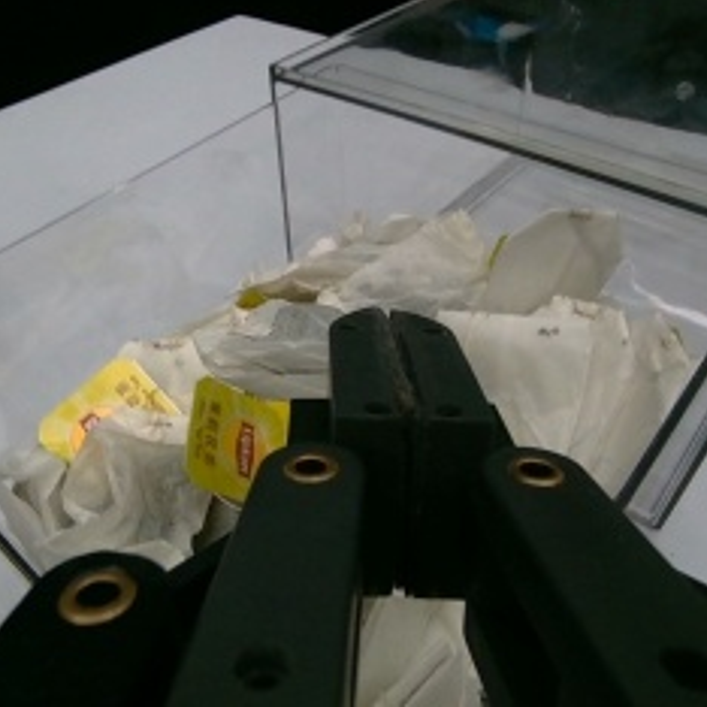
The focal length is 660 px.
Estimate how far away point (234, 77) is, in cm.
49.2
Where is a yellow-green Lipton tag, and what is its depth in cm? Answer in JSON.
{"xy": [122, 385], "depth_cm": 17.6}
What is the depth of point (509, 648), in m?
0.069
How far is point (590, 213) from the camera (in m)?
0.169
